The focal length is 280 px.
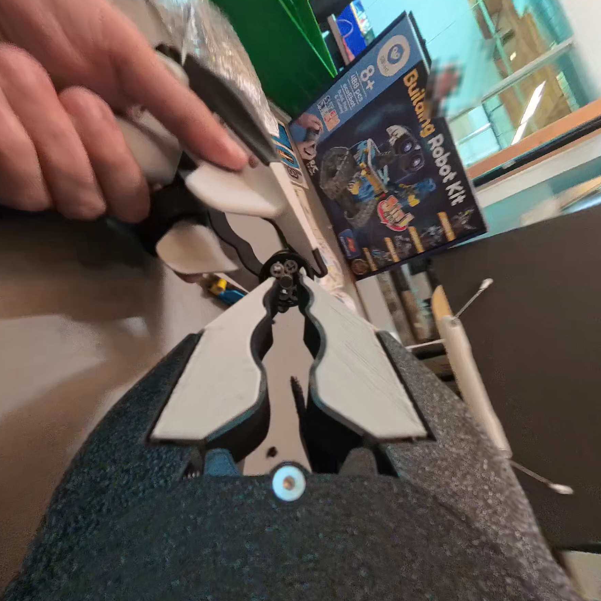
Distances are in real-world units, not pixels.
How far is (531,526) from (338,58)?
221.9 centimetres

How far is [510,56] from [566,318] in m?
4.63

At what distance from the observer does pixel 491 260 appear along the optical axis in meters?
0.46

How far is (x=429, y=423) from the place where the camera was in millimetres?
66

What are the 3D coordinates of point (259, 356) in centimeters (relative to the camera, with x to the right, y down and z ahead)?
(-1.5, 2.1, 10.0)

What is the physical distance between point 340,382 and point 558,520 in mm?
529

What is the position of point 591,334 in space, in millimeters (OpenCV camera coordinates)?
(419, 50, 411)

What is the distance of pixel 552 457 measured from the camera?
389mm

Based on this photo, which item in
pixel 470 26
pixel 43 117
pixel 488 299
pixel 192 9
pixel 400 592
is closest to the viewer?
pixel 400 592

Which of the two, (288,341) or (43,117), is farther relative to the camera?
(288,341)

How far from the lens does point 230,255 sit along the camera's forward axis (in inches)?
6.74

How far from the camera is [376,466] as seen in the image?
0.198 feet

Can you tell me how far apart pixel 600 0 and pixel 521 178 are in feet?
4.83

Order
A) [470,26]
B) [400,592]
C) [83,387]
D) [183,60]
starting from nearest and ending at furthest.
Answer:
[400,592]
[83,387]
[183,60]
[470,26]

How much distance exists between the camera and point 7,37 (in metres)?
0.10

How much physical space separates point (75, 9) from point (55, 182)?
6.2 cm

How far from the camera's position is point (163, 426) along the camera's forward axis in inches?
2.51

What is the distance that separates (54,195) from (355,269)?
0.48 m

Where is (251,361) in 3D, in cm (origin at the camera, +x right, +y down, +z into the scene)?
(-1.5, 1.9, 8.2)

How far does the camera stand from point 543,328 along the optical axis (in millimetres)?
423

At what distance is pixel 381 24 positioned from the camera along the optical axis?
3.68m

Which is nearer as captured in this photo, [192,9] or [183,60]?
[183,60]

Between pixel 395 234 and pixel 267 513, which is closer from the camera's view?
pixel 267 513
